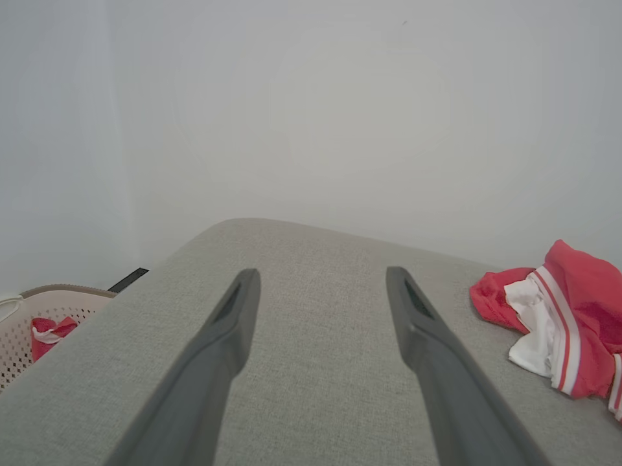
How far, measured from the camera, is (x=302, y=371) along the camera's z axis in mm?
280

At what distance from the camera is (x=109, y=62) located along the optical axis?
67.6 cm

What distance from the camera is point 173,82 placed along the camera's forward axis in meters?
0.646

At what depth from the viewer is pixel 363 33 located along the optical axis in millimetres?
525

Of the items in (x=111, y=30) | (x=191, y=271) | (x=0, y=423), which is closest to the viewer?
(x=0, y=423)

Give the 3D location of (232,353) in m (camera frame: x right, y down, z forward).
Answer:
(-0.019, 0.029, 0.079)

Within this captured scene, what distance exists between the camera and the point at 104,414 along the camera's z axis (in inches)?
9.70

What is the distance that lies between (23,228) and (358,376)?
0.694m

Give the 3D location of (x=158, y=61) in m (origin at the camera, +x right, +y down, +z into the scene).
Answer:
(-0.305, -0.345, 0.635)

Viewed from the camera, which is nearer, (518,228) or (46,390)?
(46,390)

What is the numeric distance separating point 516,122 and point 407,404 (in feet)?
1.703

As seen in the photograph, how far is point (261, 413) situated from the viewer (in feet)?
0.819

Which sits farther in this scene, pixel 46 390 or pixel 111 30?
pixel 111 30

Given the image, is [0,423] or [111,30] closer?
[0,423]

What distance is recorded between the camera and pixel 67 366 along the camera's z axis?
11.20 inches

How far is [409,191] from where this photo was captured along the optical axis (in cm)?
62.6

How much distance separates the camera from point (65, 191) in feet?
2.252

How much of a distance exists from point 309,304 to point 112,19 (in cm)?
69.1

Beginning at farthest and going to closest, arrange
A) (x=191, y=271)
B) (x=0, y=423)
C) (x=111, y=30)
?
(x=111, y=30) > (x=191, y=271) > (x=0, y=423)

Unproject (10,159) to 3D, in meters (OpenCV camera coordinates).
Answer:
(-0.528, -0.129, 0.562)

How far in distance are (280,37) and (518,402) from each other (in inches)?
24.58

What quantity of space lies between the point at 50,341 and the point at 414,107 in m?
0.834
